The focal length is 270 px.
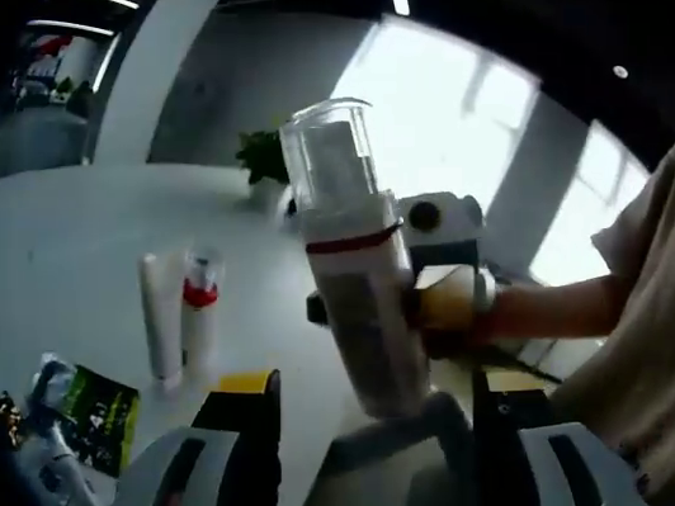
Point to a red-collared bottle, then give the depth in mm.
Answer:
(198, 311), 244 mm

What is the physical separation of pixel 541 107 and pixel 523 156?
559 millimetres

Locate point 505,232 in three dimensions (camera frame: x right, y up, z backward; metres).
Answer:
(1.426, 0.180, -1.975)

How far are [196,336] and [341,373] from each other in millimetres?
239

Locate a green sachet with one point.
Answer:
(98,414)

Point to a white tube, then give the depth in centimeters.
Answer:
(159,318), 19.9 centimeters

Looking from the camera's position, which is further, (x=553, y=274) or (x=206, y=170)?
(x=553, y=274)

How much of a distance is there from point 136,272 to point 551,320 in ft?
2.025

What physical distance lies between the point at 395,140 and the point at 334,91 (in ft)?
2.449

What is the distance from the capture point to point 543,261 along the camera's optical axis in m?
1.903

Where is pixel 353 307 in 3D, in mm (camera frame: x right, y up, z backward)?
(5, -17, -82)

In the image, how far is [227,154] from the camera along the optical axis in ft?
8.092

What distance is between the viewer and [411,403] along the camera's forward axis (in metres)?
0.091

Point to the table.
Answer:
(50, 217)

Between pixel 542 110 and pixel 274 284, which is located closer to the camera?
pixel 274 284

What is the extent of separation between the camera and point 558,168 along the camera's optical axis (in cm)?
169.3

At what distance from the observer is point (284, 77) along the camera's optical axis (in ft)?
7.178

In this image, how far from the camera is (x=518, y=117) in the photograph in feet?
5.769

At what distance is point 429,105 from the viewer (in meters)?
1.984

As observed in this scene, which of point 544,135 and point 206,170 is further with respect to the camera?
point 544,135

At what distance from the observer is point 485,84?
177.6 centimetres
